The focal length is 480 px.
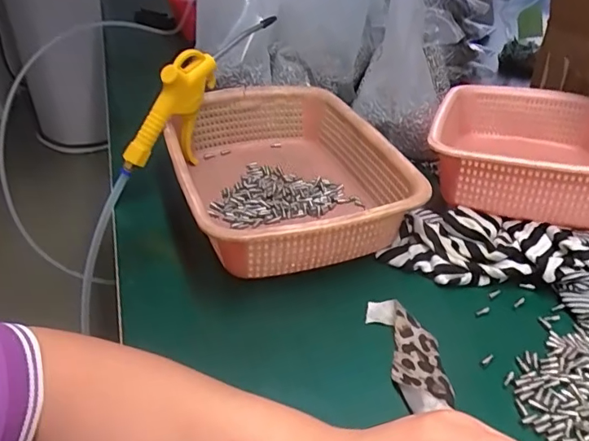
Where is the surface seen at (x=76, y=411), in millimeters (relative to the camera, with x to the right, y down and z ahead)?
(-122, 107, 278)

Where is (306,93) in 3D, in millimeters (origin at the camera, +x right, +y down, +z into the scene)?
(16, -165, 631)

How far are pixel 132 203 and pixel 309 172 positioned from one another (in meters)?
0.219

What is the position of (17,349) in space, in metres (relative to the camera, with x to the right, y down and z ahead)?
(-0.157, 0.073, 0.285)

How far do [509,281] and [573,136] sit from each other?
0.318 meters

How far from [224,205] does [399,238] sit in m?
0.195

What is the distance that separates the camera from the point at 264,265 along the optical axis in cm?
42.3

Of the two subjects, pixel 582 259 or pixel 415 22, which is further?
pixel 415 22

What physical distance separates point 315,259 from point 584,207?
258mm

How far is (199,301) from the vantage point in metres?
0.462

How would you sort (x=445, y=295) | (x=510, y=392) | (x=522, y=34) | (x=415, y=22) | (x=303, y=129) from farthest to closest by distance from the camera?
(x=522, y=34), (x=303, y=129), (x=415, y=22), (x=445, y=295), (x=510, y=392)

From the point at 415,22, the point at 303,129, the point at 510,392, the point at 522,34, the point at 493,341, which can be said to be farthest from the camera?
the point at 522,34

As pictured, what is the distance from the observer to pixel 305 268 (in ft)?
1.436

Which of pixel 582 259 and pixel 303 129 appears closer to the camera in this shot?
pixel 582 259

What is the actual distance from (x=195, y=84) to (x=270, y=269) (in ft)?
0.760

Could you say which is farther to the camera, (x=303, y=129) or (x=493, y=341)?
(x=303, y=129)

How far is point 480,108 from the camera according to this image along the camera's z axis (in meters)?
0.668

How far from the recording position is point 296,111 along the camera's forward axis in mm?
640

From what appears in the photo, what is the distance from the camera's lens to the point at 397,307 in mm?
399

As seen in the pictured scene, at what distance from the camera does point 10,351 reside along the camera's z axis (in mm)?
282

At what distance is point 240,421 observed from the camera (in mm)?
257

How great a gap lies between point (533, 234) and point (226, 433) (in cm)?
34.1

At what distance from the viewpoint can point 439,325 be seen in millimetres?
396
